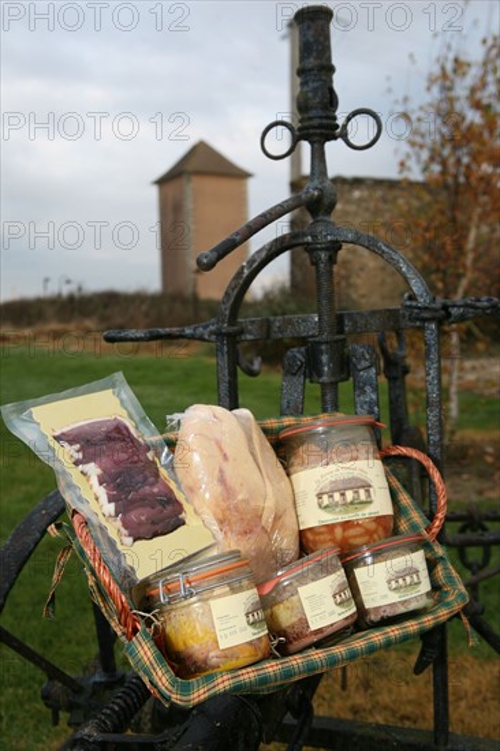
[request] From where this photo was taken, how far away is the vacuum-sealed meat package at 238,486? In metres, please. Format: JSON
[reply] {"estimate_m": 1.44}
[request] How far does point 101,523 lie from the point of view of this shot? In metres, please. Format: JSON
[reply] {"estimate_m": 1.39}
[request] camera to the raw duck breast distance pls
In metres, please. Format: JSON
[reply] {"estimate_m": 1.41}
